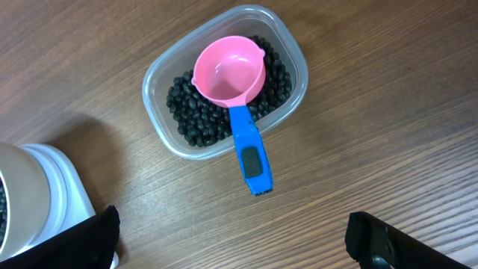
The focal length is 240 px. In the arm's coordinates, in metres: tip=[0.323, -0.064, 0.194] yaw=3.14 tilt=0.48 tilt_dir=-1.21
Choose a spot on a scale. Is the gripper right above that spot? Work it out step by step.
Scale: pixel (72, 209)
Spot straight below the gripper: (261, 178)
Error right in the image: about -0.264 m
Error up in the image: about -0.064 m
Image right, in the arm's axes = (cos(yaw), sin(yaw)) = (cos(3.14), sin(3.14)) = (-1.000, 0.002)
Image up, in the arm's axes = (-sin(yaw), cos(yaw)) = (-0.002, -1.000)
Move = error right * image right + error up * image up = -0.264 * (-1.000, 0.002) + (-0.064) * (-0.002, -1.000) = (0.264, 0.063) m
Goal = tip + move = (0.323, -0.064) + (0.264, 0.063) = (0.587, -0.001) m
Length of the move = sqrt(0.264^2 + 0.063^2) = 0.271 m
Lined up (within 0.02 m)? 0.271 >= 0.02, so no
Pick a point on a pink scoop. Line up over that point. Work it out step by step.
Pink scoop: pixel (229, 68)
Spot straight below the gripper: (261, 178)
Error right in the image: about -0.038 m
Error up in the image: about 0.109 m
Image right, in the arm's axes = (cos(yaw), sin(yaw)) = (cos(3.14), sin(3.14)) = (-1.000, 0.002)
Image up, in the arm's axes = (-sin(yaw), cos(yaw)) = (-0.002, -1.000)
Move = error right * image right + error up * image up = -0.038 * (-1.000, 0.002) + 0.109 * (-0.002, -1.000) = (0.038, -0.109) m
Goal = tip + move = (0.323, -0.064) + (0.038, -0.109) = (0.361, -0.173) m
Length of the move = sqrt(0.038^2 + (-0.109)^2) = 0.115 m
Lined up before moving (within 0.02 m)? 0.115 >= 0.02, so no
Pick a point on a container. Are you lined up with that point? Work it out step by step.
Container: pixel (249, 19)
Spot straight below the gripper: (261, 178)
Error right in the image: about -0.014 m
Error up in the image: about 0.150 m
Image right, in the arm's axes = (cos(yaw), sin(yaw)) = (cos(3.14), sin(3.14)) = (-1.000, 0.002)
Image up, in the arm's axes = (-sin(yaw), cos(yaw)) = (-0.002, -1.000)
Move = error right * image right + error up * image up = -0.014 * (-1.000, 0.002) + 0.150 * (-0.002, -1.000) = (0.014, -0.150) m
Goal = tip + move = (0.323, -0.064) + (0.014, -0.150) = (0.337, -0.214) m
Length of the move = sqrt(0.014^2 + (-0.150)^2) = 0.151 m
Lined up (within 0.02 m)? 0.151 >= 0.02, so no
